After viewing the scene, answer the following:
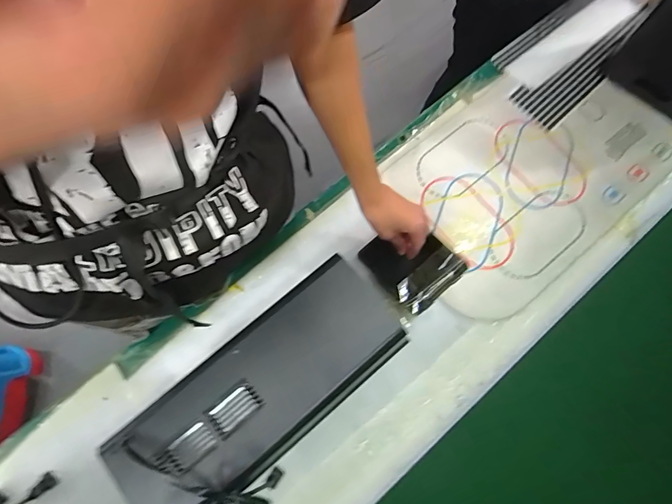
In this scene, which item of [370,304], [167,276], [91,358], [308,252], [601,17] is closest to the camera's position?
[167,276]

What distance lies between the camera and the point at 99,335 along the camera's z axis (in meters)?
1.53

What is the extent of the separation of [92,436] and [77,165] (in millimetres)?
546

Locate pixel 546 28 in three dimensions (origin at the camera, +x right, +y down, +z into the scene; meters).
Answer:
(0.445, -0.474, 0.851)

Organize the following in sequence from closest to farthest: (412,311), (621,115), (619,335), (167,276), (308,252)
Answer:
(167,276) < (412,311) < (308,252) < (621,115) < (619,335)

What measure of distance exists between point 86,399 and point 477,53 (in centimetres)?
103.2

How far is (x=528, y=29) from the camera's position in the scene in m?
0.82

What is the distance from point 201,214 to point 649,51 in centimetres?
89.1

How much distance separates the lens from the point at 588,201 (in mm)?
724

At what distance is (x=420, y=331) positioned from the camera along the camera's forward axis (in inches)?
26.21

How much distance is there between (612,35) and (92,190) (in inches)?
41.87

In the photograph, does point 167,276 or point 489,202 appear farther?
point 489,202

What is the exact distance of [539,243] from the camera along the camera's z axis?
74.6cm

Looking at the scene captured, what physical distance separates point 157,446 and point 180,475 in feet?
0.13

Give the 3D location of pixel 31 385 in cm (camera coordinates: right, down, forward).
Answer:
(-99.7, 43.8, 131.8)

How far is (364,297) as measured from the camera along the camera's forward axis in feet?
1.61

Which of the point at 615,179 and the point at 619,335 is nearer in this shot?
the point at 615,179

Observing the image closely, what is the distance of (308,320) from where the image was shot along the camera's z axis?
49.4 cm

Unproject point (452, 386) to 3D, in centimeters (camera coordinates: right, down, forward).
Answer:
(18.5, 21.3, 63.6)

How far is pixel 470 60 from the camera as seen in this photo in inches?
37.08

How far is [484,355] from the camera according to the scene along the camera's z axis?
2.123ft

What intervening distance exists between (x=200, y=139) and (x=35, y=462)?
0.59 m
